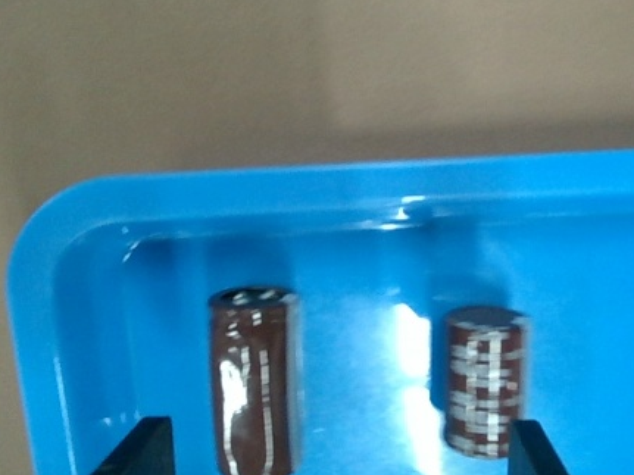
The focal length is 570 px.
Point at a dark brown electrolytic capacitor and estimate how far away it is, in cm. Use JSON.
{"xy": [252, 355], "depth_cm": 17.8}
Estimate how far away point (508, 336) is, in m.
0.181
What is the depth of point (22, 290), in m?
0.168
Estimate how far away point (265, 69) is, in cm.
19.3
